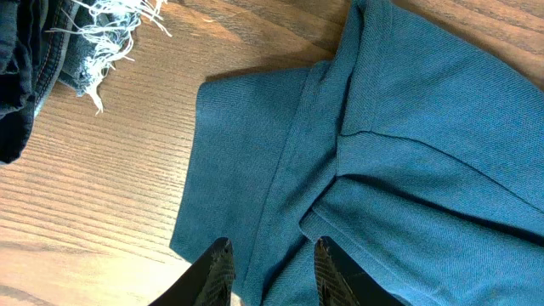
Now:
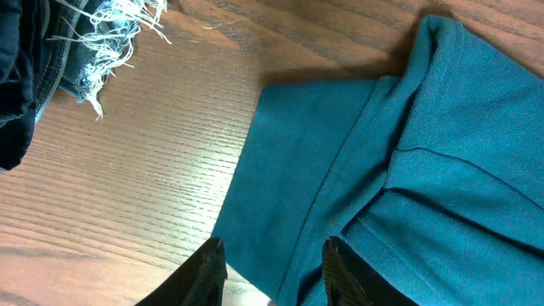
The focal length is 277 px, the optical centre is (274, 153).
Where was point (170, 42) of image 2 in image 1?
[170, 35]
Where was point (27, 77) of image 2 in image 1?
[26, 69]
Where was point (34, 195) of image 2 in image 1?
[34, 189]
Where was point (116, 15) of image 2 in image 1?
[115, 7]
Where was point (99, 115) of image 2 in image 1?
[99, 109]
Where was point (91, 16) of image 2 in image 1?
[90, 8]
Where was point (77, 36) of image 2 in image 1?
[76, 29]
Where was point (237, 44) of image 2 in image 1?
[238, 37]
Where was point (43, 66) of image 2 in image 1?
[42, 59]
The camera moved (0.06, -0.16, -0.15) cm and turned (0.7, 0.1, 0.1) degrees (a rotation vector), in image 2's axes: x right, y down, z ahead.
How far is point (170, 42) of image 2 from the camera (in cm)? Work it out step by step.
Same point in image 1: (170, 35)
Lens distortion: small
With the camera's turn undone = (170, 35) rotated by (-0.7, -0.1, -0.1) degrees = (170, 39)
Shift in y = 39 - 42 = -3 px, too small to triangulate
Depth ~ 18.3 cm
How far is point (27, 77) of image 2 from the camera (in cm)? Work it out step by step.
Same point in image 1: (26, 69)
Lens distortion: small
With the camera's turn undone = (26, 69) rotated by (-0.7, -0.1, -0.1) degrees = (26, 73)
Shift in y = 73 - 77 = -4 px, too small to triangulate
Depth ~ 12.3 cm
